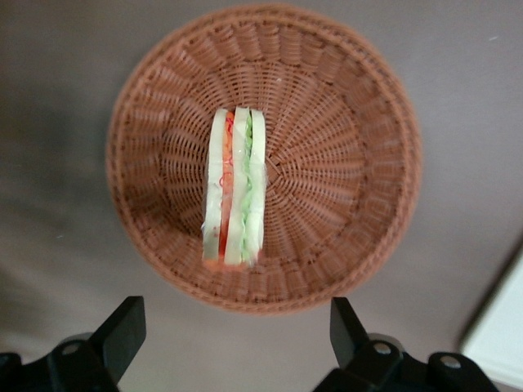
Gripper-to-tray at pixel x=500, y=327 alignment offset, please.
30 cm right, then 14 cm down.
Would the hand remain short of the basket at pixel x=368, y=98 following a 20 cm forward move along its axis? Reply YES or NO.
NO.
aim check on the sandwich at pixel x=235, y=188, tolerance 2.5 cm
Reply YES or NO.
NO.
How much approach distance remains between the fingertips and the sandwich at pixel x=235, y=188?
Approximately 11 cm.
Tool tip moves 10 cm along its heading. Still short of the tray at pixel x=500, y=327 afterwards? Reply YES or NO.
YES.
